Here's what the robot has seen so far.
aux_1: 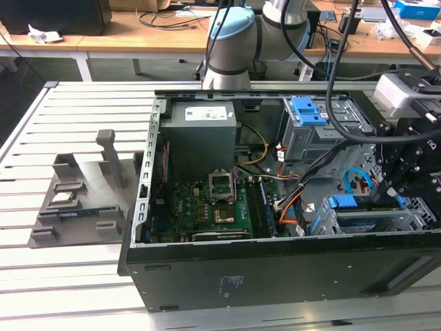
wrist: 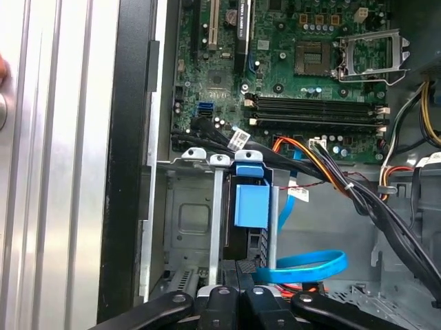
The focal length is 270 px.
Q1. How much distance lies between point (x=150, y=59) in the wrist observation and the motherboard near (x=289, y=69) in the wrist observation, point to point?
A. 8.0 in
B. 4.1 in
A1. A

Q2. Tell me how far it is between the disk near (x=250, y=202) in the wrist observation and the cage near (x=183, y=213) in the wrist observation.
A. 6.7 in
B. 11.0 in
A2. A

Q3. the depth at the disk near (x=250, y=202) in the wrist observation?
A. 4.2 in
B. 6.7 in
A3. B

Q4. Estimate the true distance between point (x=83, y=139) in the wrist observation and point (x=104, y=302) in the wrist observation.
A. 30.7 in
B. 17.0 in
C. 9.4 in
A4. C

